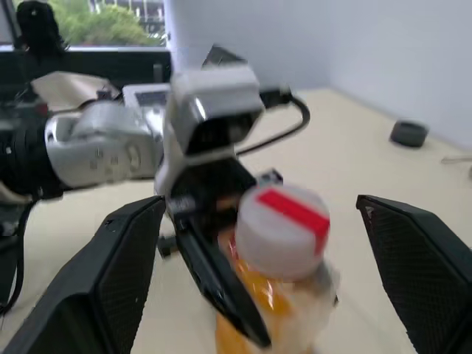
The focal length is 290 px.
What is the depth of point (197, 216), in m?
0.173
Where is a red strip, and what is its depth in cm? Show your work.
Pixel: (277, 204)
Edge pixels: (271, 188), (326, 240)
Size in pixels = √((326 − 271)² + (240 − 188)²) = 76 px
Physical size ≈ 3.6 cm
Depth = focal length × physical size ÷ size in pixels = 290 × 3.6 ÷ 76 = 13.7 cm
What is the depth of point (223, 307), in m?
0.133
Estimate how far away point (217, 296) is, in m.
0.135
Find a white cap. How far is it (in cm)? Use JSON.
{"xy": [282, 225], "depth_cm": 13.0}
